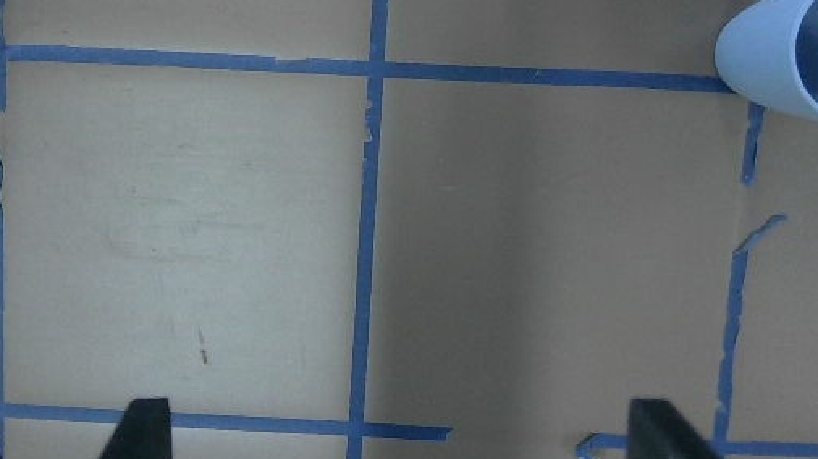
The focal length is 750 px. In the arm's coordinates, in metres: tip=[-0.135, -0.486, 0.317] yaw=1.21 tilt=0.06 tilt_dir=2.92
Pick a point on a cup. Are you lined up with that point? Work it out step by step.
Cup: at (781, 52)
Spot straight below the gripper: (363, 208)
Gap right in the image ~ 0.212 m
Gap up in the image ~ 0.090 m
Image right, in the arm's axes = (cos(yaw), sin(yaw)) = (cos(1.21), sin(1.21)) = (0.353, 0.936)
Image up, in the arm's axes = (-sin(yaw), cos(yaw)) = (-0.936, 0.353)
Move = gap right * image right + gap up * image up = 0.212 * (0.353, 0.936) + 0.090 * (-0.936, 0.353) = (-0.009, 0.230) m
Goal = tip + move = (-0.135, -0.486) + (-0.009, 0.230) = (-0.144, -0.256) m
Length of the move = sqrt((-0.009)**2 + 0.230**2) = 0.230 m
Lined up (within 0.02 m)? 0.230 >= 0.02, so no
